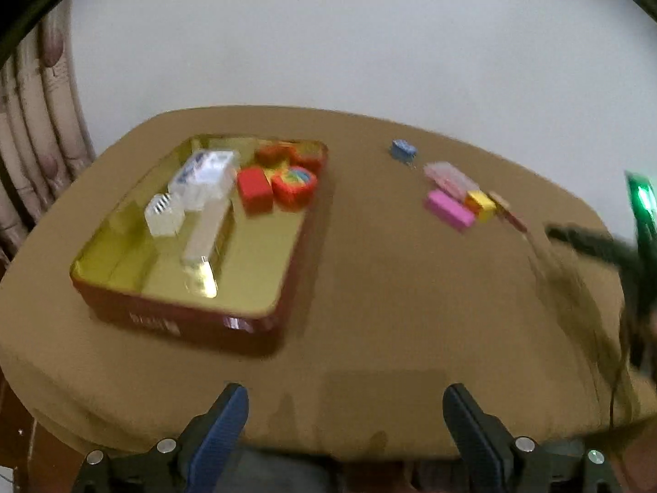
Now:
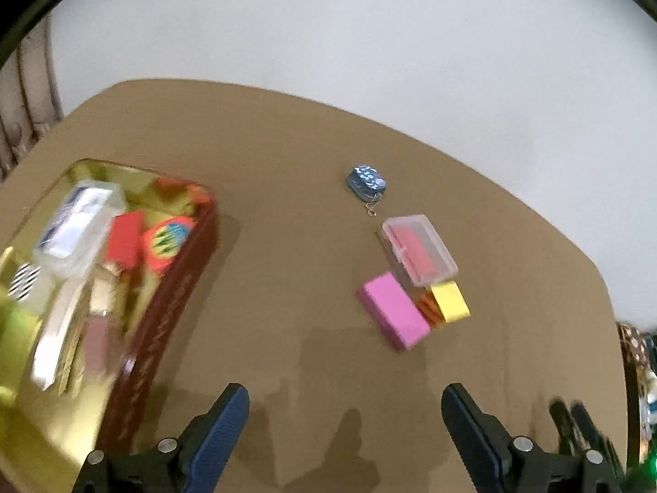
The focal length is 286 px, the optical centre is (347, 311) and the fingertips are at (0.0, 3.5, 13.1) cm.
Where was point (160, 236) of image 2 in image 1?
[287, 175]
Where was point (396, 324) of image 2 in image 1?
[455, 213]
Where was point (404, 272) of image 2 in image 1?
[447, 194]
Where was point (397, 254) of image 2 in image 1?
[439, 183]
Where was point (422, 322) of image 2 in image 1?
[470, 212]
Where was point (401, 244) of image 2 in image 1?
[439, 176]
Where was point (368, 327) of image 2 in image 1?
[438, 222]
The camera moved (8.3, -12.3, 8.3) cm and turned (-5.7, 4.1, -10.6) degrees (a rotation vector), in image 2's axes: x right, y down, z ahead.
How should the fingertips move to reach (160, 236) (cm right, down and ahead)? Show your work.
Same point in image 1: (287, 175)
Lens distortion: too large to triangulate
Estimated depth ≈ 16.6 cm
Right of the camera ≈ -13.2 cm
Down from the camera ≈ -5.4 cm
Offset = (right, down, depth) - fingertips = (-13.2, -5.4, 16.6) - (0.0, 3.5, 13.1) = (-13.2, -8.9, 3.5) cm
Between the fingers? no
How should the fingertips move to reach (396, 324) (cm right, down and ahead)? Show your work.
Same point in image 1: (455, 213)
Lens distortion: too large to triangulate
Estimated depth ≈ 19.9 cm
Right of the camera = (x - centre x) * depth / focal length = (396 - 347) * 19.9 / 286 = 3.4 cm
Down from the camera = (y - centre y) * depth / focal length = (324 - 311) * 19.9 / 286 = 0.9 cm
Offset = (right, down, depth) - fingertips = (3.4, 0.9, 19.9) - (0.0, 3.5, 13.1) = (3.4, -2.6, 6.8) cm
Between the fingers? no
